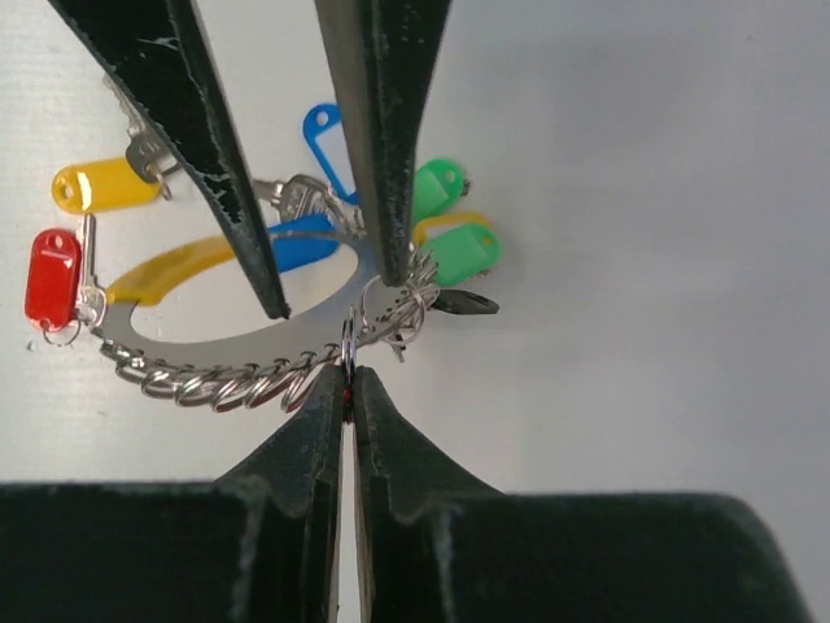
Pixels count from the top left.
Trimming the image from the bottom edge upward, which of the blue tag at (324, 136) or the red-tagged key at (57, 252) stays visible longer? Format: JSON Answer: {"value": "the blue tag"}
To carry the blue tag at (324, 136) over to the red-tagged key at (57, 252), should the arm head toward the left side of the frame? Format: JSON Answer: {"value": "yes"}
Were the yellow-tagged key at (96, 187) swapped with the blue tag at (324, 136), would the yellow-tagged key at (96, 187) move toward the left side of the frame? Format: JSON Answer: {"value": "no"}
